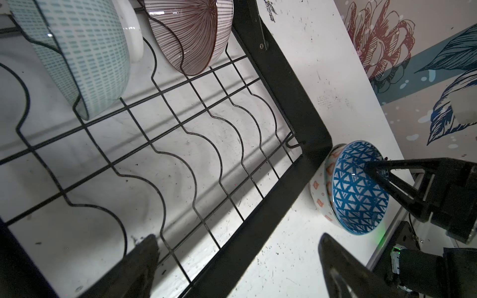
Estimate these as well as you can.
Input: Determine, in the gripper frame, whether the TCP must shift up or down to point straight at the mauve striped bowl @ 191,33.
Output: up
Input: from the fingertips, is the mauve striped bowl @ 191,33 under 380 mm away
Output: Yes.
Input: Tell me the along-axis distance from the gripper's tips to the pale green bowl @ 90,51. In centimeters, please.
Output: 4.9
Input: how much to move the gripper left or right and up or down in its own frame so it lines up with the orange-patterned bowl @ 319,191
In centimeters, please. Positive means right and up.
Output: (11.1, -6.5)
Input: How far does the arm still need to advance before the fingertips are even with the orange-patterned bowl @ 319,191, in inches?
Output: 4.4
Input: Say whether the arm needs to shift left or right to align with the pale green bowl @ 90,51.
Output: left
